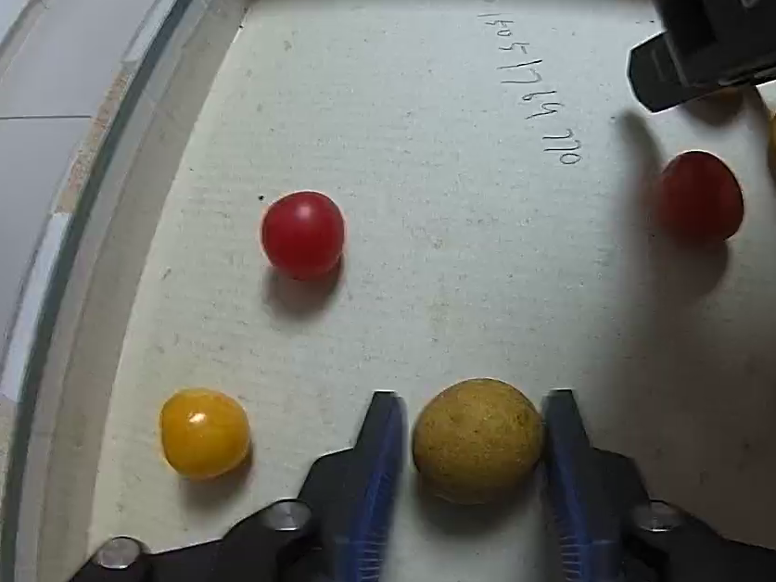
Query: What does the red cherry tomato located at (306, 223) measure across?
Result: 21 millimeters.
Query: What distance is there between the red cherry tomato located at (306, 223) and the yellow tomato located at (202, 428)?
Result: 54 millimeters.
